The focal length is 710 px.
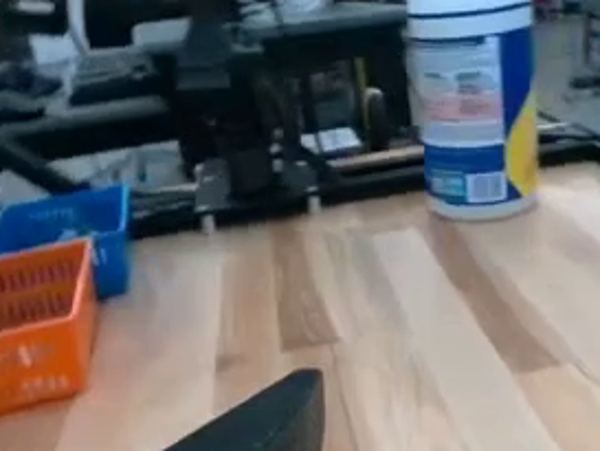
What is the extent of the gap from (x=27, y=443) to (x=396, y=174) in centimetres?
45.1

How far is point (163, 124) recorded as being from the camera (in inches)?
44.58

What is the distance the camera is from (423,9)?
0.597 m

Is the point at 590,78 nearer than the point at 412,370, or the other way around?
the point at 412,370

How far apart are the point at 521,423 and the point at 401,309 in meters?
0.161

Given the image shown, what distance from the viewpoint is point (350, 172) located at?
79.2 cm

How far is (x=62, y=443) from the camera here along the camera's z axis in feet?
1.386

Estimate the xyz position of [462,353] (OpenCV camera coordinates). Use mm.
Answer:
(101, 79, 429)

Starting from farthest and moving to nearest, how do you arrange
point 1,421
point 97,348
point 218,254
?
point 218,254 > point 97,348 > point 1,421

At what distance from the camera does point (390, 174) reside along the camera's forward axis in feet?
2.494

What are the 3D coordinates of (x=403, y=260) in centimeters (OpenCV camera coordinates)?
(8.6, 2.9, 58.0)

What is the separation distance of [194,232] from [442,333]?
0.347 meters

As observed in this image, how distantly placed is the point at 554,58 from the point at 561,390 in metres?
5.619

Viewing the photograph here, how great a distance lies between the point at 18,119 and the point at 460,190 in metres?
0.740

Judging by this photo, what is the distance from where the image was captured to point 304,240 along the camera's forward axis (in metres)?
0.663

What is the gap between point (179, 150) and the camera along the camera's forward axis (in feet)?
3.832

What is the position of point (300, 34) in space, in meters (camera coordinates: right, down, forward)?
(0.006, -0.292, 1.135)

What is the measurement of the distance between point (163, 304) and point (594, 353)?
13.21 inches

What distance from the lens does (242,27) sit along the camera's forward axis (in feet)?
2.331

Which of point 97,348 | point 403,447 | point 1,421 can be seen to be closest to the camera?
point 403,447

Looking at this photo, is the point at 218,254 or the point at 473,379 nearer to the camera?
the point at 473,379

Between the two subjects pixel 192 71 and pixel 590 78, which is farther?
pixel 590 78

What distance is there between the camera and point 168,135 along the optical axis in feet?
3.756
